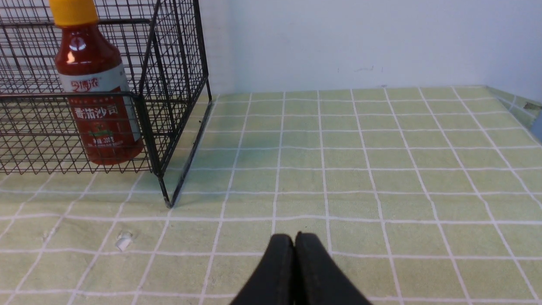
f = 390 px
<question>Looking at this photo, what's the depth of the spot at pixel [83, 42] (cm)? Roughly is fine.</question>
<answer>It's 31 cm away.</answer>
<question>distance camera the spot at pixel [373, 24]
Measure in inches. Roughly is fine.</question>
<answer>Somewhere near 21 in.</answer>
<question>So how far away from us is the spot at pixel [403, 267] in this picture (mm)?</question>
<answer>Somewhere near 308 mm.</answer>
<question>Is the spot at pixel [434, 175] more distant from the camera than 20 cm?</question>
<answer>Yes</answer>
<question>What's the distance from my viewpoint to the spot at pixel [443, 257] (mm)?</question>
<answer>It's 314 mm away.</answer>
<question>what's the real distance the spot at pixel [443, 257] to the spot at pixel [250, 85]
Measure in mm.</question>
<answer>The distance is about 364 mm.</answer>
